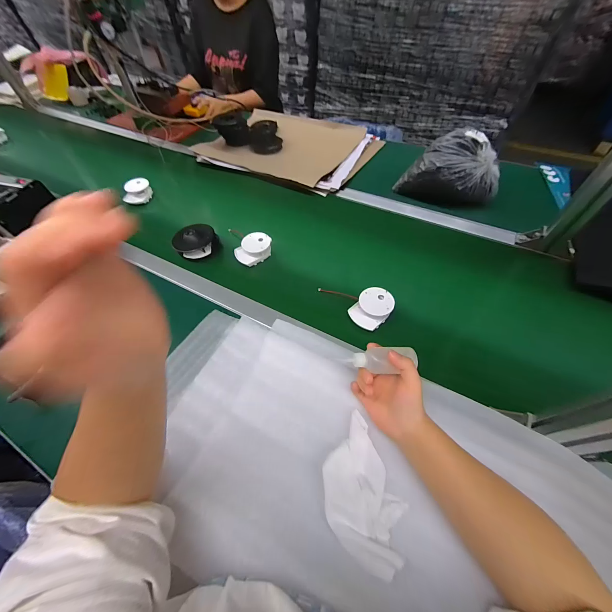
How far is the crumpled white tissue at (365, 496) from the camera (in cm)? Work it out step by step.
Edges: (355, 410), (390, 581)
True span ≈ 22.2 cm
Span in the image = √((390 - 355)² + (581 - 410)²) = 175 px
Focal length ≈ 270 px
Depth = focal length × true span / span in the image = 270 × 22.2 / 175 = 34.3 cm
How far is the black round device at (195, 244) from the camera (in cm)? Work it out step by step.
Edges: (171, 241), (219, 241)
True span ≈ 11.2 cm
Span in the image = 219 - 171 = 48 px
Depth = focal length × true span / span in the image = 270 × 11.2 / 48 = 63.0 cm
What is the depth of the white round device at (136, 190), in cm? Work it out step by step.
Edges: (124, 191), (153, 191)
True span ≈ 8.1 cm
Span in the image = 153 - 124 = 29 px
Depth = focal length × true span / span in the image = 270 × 8.1 / 29 = 75.4 cm
